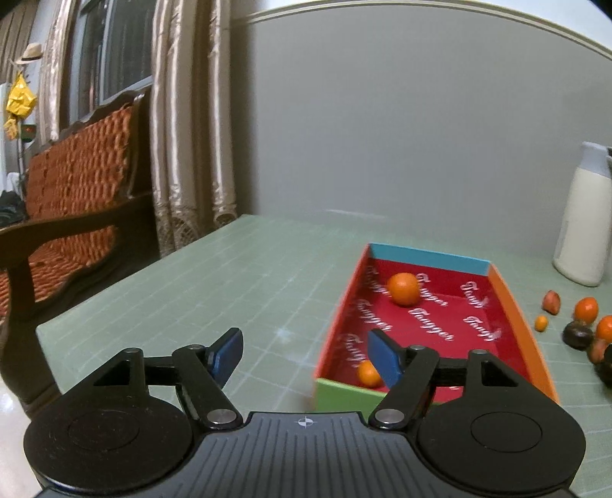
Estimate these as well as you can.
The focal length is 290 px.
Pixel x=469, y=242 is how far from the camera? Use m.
Around 0.541 metres.
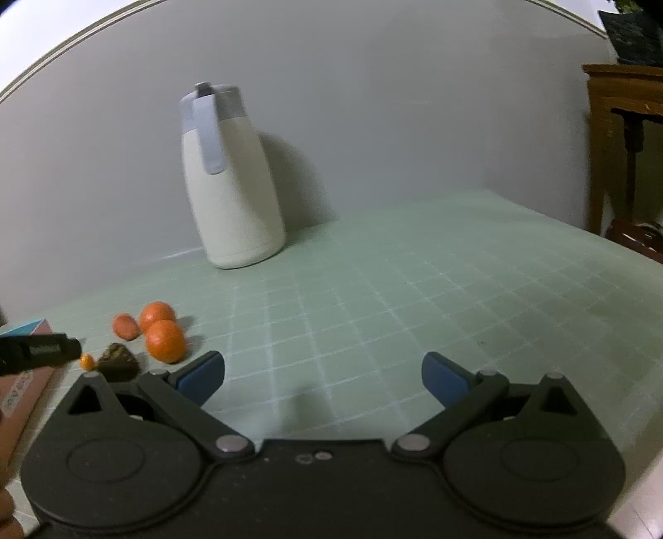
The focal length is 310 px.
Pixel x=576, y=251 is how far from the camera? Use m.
Around 0.280 metres.
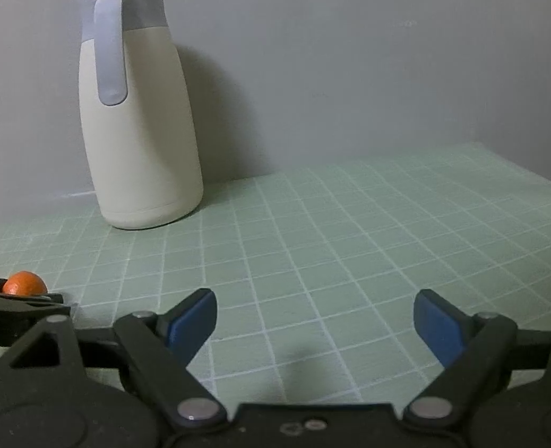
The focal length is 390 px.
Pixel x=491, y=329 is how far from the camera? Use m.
Around 0.081 metres.
